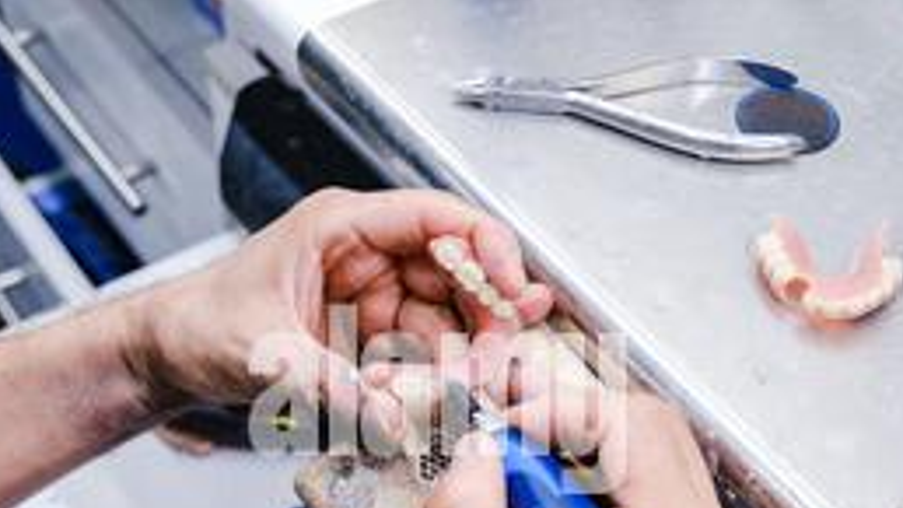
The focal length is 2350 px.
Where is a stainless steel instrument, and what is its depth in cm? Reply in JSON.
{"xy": [652, 124], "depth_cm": 91.0}
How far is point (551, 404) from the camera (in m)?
0.799
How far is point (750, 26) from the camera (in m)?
0.967
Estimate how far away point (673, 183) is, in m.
0.903
